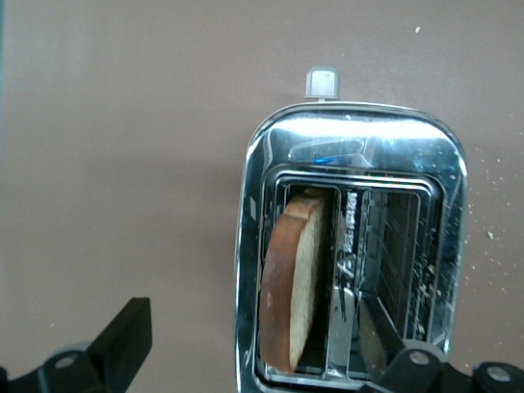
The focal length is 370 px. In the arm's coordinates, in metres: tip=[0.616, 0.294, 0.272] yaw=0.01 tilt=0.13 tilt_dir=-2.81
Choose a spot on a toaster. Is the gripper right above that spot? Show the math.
Toaster: at (388, 162)
Where the gripper would land: (271, 264)
Error right in the picture ≈ 0.071 m
Error up in the picture ≈ 0.052 m
Picture right, in the arm's axes = (cos(yaw), sin(yaw)) = (cos(0.01), sin(0.01)) = (1.000, 0.010)
Picture up, in the arm's axes = (-sin(yaw), cos(yaw)) = (-0.010, 1.000)
Move = error right · picture right + error up · picture up = 0.071 · (1.000, 0.010) + 0.052 · (-0.010, 1.000) = (0.070, 0.053) m
Target = tip + move = (0.616, 0.294) + (0.070, 0.053) = (0.686, 0.347) m
Distance to move = √(0.070² + 0.053²) = 0.088 m
Lined up (within 0.02 m)? 0.088 ≥ 0.02, so no
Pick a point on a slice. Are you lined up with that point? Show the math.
Slice: at (288, 294)
Where the gripper would land: (271, 264)
Error right in the picture ≈ 0.009 m
Error up in the picture ≈ -0.017 m
Picture right, in the arm's axes = (cos(yaw), sin(yaw)) = (cos(0.01), sin(0.01)) = (1.000, 0.010)
Picture up, in the arm's axes = (-sin(yaw), cos(yaw)) = (-0.010, 1.000)
Move = error right · picture right + error up · picture up = 0.009 · (1.000, 0.010) + (-0.017) · (-0.010, 1.000) = (0.009, -0.017) m
Target = tip + move = (0.616, 0.294) + (0.009, -0.017) = (0.625, 0.277) m
Distance to move = √(0.009² + (-0.017)²) = 0.019 m
Lined up (within 0.02 m)? 0.019 < 0.02, so yes
